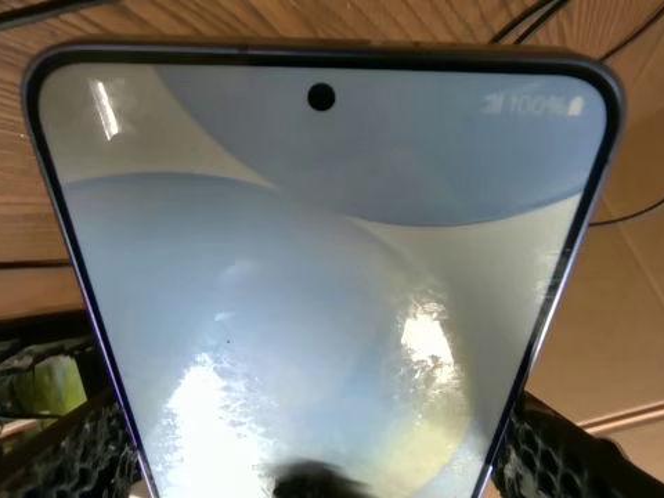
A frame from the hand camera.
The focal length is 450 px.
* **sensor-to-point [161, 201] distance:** 6.5 centimetres
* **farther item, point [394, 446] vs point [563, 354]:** Point [563, 354]
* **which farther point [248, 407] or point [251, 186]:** Point [248, 407]
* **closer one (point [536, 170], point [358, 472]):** Point [536, 170]
